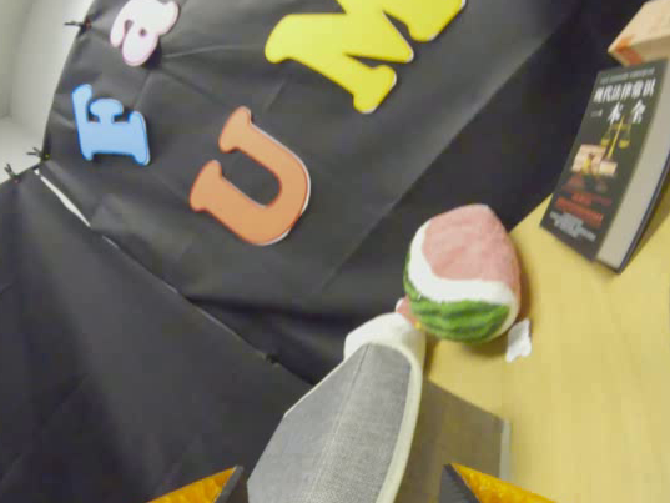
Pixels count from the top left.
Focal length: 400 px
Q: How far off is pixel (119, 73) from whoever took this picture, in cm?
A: 93.1
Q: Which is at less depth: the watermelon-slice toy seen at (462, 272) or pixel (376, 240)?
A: watermelon-slice toy seen at (462, 272)
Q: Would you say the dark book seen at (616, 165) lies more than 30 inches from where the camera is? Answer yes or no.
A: No
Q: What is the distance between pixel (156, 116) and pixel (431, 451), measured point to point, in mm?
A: 1091
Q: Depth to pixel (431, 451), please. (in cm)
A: 23.6
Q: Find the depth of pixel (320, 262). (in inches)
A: 38.9
